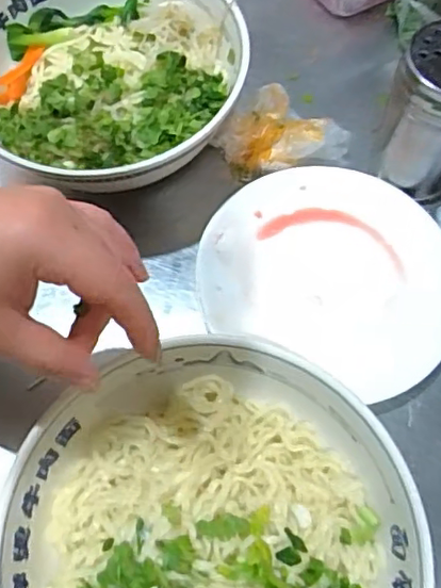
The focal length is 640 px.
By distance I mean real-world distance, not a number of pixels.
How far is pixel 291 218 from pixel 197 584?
25.2 centimetres

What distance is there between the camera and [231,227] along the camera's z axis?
45.3cm

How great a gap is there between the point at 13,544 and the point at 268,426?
0.483ft

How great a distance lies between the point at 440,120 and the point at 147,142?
188 mm

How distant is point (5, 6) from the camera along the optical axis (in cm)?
45.8

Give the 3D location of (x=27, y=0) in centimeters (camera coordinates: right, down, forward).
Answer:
(-14.7, -22.3, 46.8)

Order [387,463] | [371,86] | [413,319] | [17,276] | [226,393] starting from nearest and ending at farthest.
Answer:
[17,276]
[387,463]
[226,393]
[413,319]
[371,86]

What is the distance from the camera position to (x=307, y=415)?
1.196 feet

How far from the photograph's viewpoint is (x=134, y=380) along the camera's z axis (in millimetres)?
353

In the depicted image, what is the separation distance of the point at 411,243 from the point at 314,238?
0.218 feet

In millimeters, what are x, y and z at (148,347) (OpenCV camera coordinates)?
(-32, 23, 280)

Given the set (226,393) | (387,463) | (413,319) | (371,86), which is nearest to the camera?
(387,463)

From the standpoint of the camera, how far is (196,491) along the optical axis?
0.344m

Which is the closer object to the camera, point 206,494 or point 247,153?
point 206,494

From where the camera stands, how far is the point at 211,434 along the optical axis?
35.2cm

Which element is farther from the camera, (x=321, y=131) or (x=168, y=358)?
(x=321, y=131)

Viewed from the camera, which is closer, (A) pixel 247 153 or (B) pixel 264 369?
(B) pixel 264 369

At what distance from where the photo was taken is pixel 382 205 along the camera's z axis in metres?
0.464

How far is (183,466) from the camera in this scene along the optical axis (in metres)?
0.343

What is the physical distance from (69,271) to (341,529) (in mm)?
197

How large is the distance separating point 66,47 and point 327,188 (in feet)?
0.712

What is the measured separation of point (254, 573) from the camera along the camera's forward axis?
32.7 cm

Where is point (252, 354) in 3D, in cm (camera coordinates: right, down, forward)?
(1.7, 3.2, 34.9)
